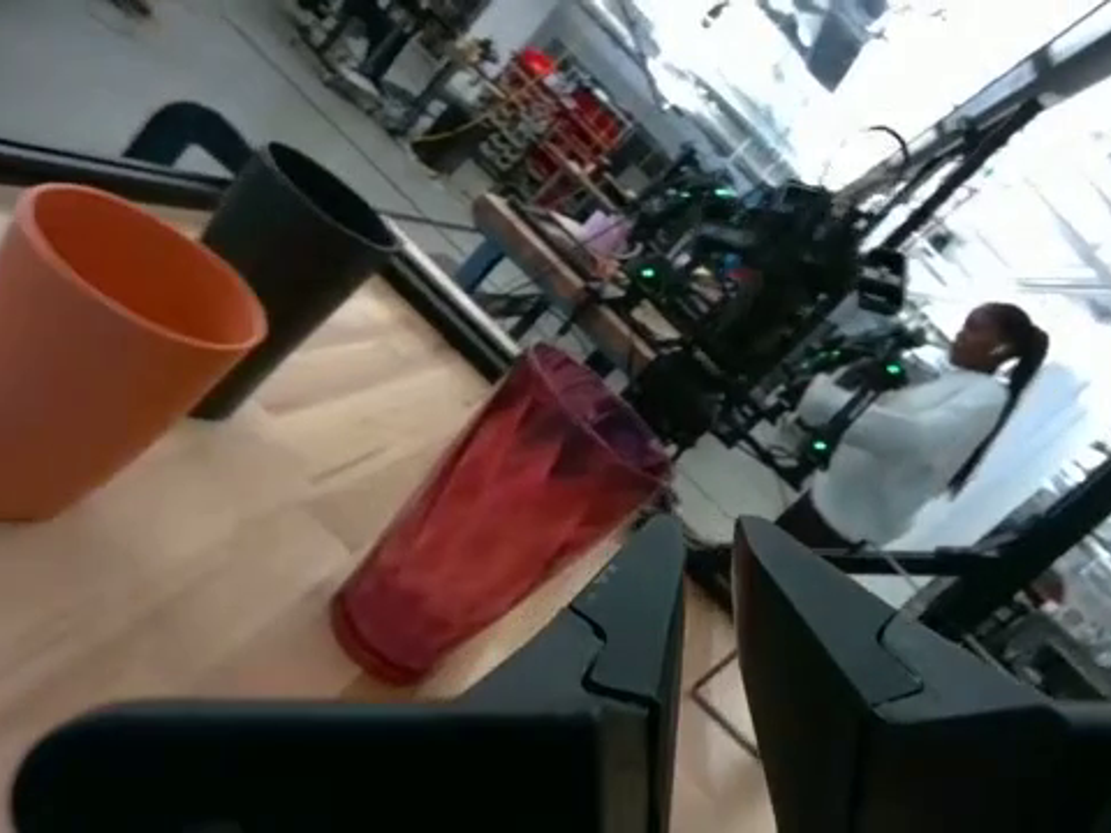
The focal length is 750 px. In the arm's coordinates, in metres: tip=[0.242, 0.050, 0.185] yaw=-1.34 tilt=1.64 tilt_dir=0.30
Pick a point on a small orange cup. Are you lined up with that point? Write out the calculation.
Small orange cup: pixel (77, 348)
Spot straight below the gripper: below the picture
Offset right in the picture ~ -0.139 m
Offset up in the picture ~ 0.119 m
Picture right, in the arm's axes = (cos(yaw), sin(yaw)) = (cos(-1.34), sin(-1.34)) = (0.229, -0.973)
Picture up, in the arm's axes = (-sin(yaw), cos(yaw)) = (0.973, 0.229)
Move = offset right * picture right + offset up * picture up = -0.139 * (0.229, -0.973) + 0.119 * (0.973, 0.229) = (0.084, 0.162) m
Goal = tip + move = (0.242, 0.050) + (0.084, 0.162) = (0.326, 0.212) m
Length of the move = sqrt(0.084**2 + 0.162**2) = 0.182 m
Lined up (within 0.02 m)? 0.182 >= 0.02, so no
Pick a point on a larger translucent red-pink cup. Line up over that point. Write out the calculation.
Larger translucent red-pink cup: pixel (494, 521)
Spot straight below the gripper: below the picture
Offset right in the picture ~ -0.005 m
Offset up in the picture ~ 0.188 m
Picture right, in the arm's axes = (cos(yaw), sin(yaw)) = (cos(-1.34), sin(-1.34)) = (0.229, -0.973)
Picture up, in the arm's axes = (-sin(yaw), cos(yaw)) = (0.973, 0.229)
Move = offset right * picture right + offset up * picture up = -0.005 * (0.229, -0.973) + 0.188 * (0.973, 0.229) = (0.182, 0.048) m
Goal = tip + move = (0.242, 0.050) + (0.182, 0.048) = (0.424, 0.098) m
Length of the move = sqrt(0.182**2 + 0.048**2) = 0.188 m
Lined up before the move (within 0.02 m)? 0.188 >= 0.02, so no
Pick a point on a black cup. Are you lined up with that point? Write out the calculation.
Black cup: pixel (302, 255)
Spot straight below the gripper: below the picture
Offset right in the picture ~ -0.149 m
Offset up in the picture ~ 0.251 m
Picture right, in the arm's axes = (cos(yaw), sin(yaw)) = (cos(-1.34), sin(-1.34)) = (0.229, -0.973)
Picture up, in the arm's axes = (-sin(yaw), cos(yaw)) = (0.973, 0.229)
Move = offset right * picture right + offset up * picture up = -0.149 * (0.229, -0.973) + 0.251 * (0.973, 0.229) = (0.210, 0.202) m
Goal = tip + move = (0.242, 0.050) + (0.210, 0.202) = (0.452, 0.252) m
Length of the move = sqrt(0.210**2 + 0.202**2) = 0.291 m
Lined up (within 0.02 m)? 0.291 >= 0.02, so no
